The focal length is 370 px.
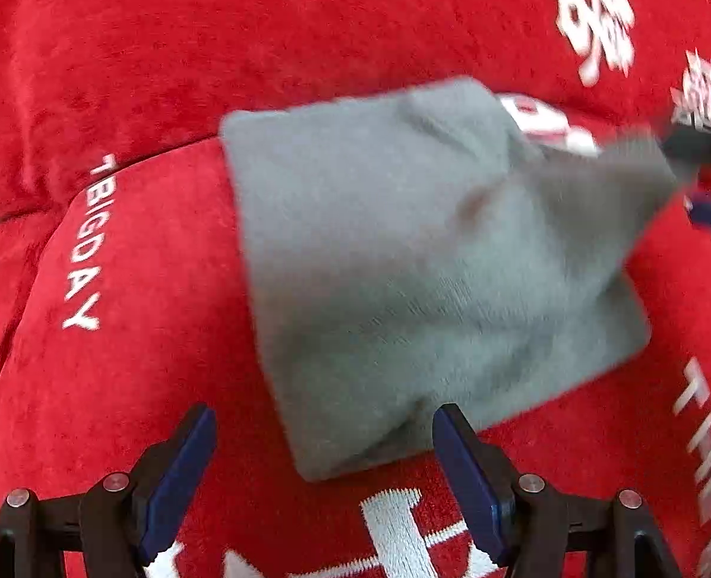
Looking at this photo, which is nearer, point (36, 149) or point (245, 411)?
point (245, 411)

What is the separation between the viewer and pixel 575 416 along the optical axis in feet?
0.446

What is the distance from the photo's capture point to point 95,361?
166 millimetres

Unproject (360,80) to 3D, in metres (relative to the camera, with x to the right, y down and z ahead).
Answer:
(0.008, -0.189, 0.295)

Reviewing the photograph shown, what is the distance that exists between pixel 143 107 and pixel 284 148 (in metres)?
0.149

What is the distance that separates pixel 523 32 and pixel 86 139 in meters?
0.430

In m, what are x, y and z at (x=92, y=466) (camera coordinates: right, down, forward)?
(-0.127, 0.085, 0.129)

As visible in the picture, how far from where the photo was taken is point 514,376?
0.470ft

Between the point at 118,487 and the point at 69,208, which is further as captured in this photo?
the point at 69,208

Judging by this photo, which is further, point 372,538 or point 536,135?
point 536,135

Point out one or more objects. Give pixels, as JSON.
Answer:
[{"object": "grey cloth", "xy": [428, 275]}]

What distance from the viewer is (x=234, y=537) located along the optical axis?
11.3 centimetres

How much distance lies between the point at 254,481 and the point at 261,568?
0.037 m

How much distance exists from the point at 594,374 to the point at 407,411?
98 millimetres

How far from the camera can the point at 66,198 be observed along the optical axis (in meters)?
0.296

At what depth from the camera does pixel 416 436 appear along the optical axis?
0.129 metres

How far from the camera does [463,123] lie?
0.243 m

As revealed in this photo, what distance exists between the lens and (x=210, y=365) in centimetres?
16.4
